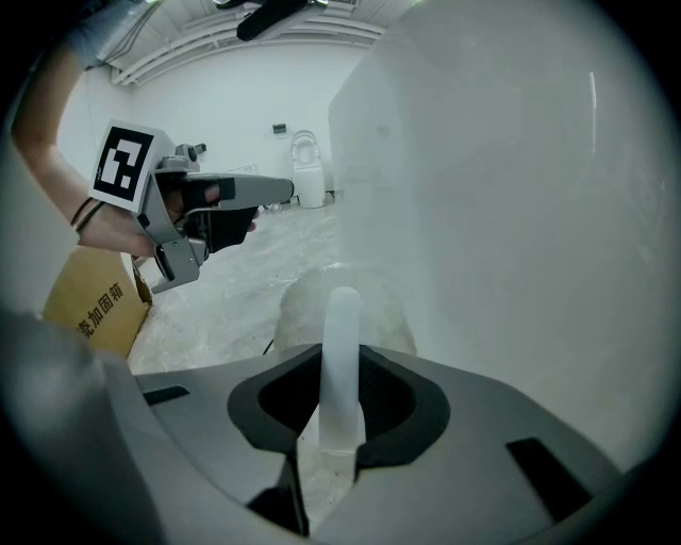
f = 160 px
(1) What distance is the surface at x=263, y=230 from the camera at?
Solution: 1.298 m.
(2) What distance is the surface at x=254, y=170 from the camera at?
Solution: 1.747 m.
(3) What distance is the surface at x=244, y=142 from the camera at?
Solution: 1.682 m.
(4) What distance is the surface at x=302, y=235 from the camera at?
Solution: 1.101 m.
(5) What distance is the surface at x=222, y=252 from the camera at?
Solution: 1.001 m.
(6) What distance is the surface at x=286, y=237 from the camera at?
Solution: 1.093 m.
(7) What's the distance from my viewpoint to the surface at x=237, y=353?
Solution: 0.391 m.
(8) The surface at x=237, y=353 is how far from the surface at x=302, y=235?
Solution: 0.856 m.
